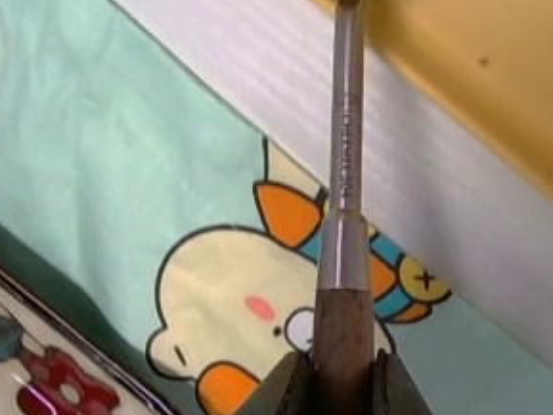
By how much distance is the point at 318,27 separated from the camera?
187 millimetres

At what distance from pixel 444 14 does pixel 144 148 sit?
9.0 cm

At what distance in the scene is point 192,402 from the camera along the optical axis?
23.1 centimetres

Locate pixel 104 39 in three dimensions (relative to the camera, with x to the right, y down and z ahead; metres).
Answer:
(-0.045, -0.044, 0.211)

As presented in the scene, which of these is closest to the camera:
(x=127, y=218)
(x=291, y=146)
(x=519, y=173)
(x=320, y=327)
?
(x=320, y=327)

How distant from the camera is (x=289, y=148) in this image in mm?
198

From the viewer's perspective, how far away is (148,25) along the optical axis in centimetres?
20.5

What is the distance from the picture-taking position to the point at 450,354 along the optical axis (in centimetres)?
19.5

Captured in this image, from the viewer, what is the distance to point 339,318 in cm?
13.2

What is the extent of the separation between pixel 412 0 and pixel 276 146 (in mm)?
51

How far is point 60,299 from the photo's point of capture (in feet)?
0.784

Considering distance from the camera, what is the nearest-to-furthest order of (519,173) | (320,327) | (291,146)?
1. (320,327)
2. (519,173)
3. (291,146)

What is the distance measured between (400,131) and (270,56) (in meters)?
0.038

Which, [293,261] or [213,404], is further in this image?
[213,404]

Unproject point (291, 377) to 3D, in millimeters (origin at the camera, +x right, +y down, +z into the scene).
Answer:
(3, 29, 125)

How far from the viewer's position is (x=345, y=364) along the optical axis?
0.418 ft

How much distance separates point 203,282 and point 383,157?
65 mm

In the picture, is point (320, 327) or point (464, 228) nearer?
point (320, 327)

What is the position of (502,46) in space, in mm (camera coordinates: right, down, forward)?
(51, -36, 170)

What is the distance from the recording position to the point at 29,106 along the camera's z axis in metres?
0.225

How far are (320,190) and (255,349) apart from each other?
2.10 inches

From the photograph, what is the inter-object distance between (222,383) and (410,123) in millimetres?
97

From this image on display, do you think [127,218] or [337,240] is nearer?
[337,240]
